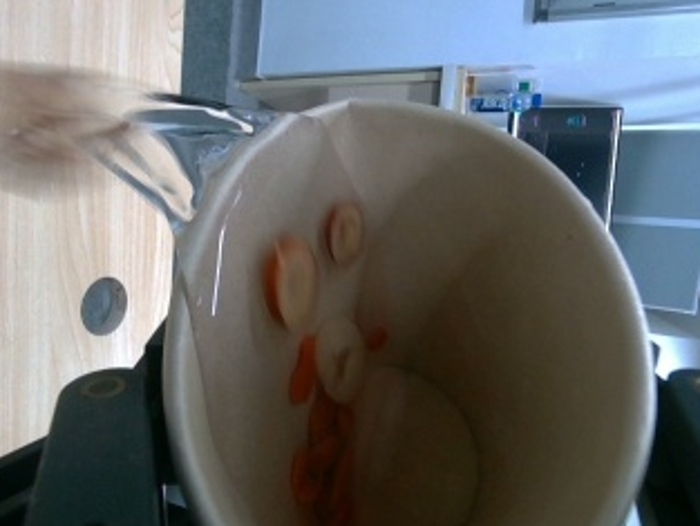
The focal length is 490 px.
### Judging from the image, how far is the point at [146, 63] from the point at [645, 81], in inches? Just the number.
56.6

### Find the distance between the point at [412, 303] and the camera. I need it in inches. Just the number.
5.3

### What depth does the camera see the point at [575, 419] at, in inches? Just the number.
3.2

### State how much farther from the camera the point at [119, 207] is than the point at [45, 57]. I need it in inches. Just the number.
3.1

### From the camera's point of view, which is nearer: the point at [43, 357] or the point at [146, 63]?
point at [43, 357]

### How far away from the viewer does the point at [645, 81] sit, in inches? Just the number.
54.5

